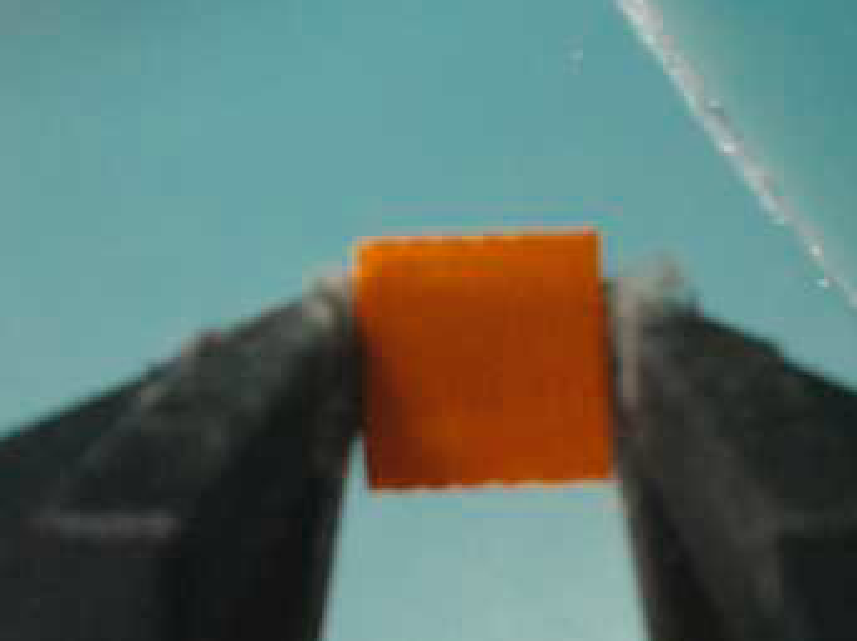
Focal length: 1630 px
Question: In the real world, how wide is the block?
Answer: 2.3 centimetres

